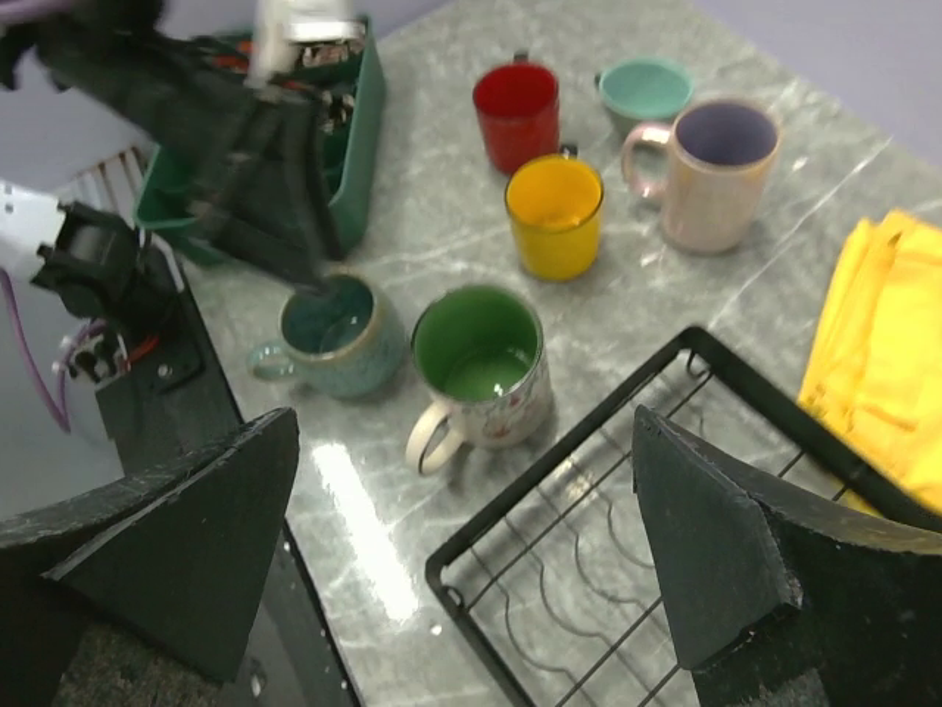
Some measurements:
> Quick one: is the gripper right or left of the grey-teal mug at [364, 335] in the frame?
right
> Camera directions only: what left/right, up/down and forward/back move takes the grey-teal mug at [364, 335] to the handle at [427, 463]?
0.056 m to the right, then 0.101 m down, then 0.031 m back
